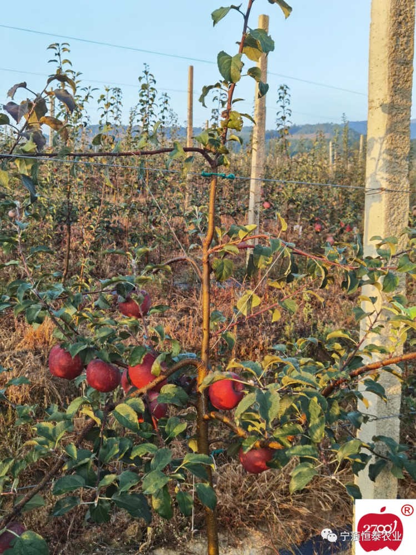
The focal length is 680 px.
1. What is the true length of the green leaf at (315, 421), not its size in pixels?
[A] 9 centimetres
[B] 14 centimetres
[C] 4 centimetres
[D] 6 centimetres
[A]
